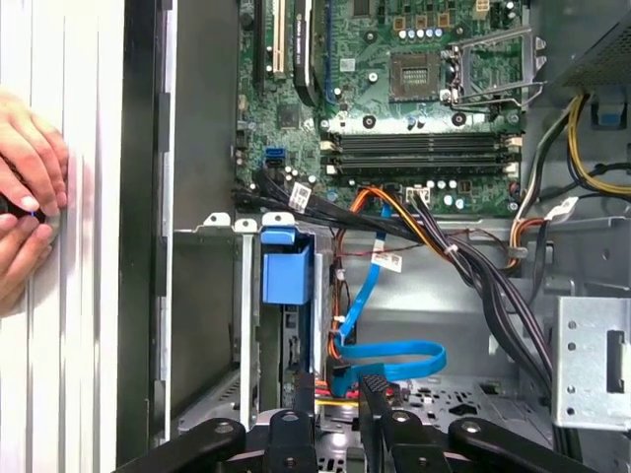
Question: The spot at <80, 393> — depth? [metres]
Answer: 0.40 m

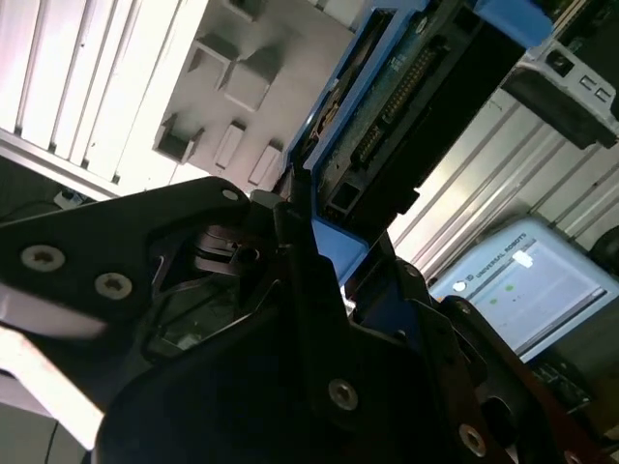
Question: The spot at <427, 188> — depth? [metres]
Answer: 0.48 m

